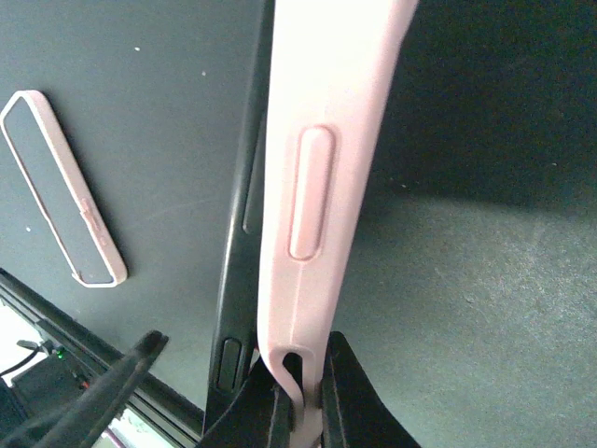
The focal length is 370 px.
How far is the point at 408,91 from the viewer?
10.9cm

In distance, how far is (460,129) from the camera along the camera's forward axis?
0.344ft

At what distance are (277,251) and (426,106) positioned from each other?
3.21 inches

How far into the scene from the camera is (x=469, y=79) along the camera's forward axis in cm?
9.9

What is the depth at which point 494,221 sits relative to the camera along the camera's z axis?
109mm

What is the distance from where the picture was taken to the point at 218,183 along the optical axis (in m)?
0.177

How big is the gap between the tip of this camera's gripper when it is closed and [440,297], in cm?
6.0

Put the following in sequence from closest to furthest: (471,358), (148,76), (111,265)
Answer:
(471,358), (148,76), (111,265)

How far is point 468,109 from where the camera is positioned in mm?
102

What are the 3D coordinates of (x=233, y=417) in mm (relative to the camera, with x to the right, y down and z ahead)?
(-9, 29, 55)

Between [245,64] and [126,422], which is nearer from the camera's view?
[245,64]

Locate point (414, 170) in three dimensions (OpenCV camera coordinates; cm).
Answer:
(3.9, -1.8, 11.8)

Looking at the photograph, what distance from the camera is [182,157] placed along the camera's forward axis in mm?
187

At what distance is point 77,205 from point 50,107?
70 millimetres

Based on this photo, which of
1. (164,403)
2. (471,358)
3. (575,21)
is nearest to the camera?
(575,21)

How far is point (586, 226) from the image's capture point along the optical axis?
0.096 m

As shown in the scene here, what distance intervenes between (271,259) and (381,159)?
84mm

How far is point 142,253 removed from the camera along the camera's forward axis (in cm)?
25.4

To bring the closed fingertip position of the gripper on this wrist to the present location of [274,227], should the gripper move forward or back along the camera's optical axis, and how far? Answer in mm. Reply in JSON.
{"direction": "back", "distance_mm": 48}

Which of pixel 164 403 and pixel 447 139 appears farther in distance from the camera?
pixel 164 403

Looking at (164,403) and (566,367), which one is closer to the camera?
(566,367)

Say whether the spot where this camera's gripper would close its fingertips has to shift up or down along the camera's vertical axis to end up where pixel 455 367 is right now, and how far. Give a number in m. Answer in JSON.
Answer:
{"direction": "down", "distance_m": 0.020}

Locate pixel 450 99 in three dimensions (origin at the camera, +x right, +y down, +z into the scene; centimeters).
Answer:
(4.4, -3.6, 10.3)

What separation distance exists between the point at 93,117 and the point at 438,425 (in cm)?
24.9

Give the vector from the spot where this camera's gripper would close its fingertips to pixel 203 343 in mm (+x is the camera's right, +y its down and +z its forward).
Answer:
(-65, 48, 154)

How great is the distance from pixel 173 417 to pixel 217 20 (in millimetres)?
340

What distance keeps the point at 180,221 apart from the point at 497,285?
162 mm
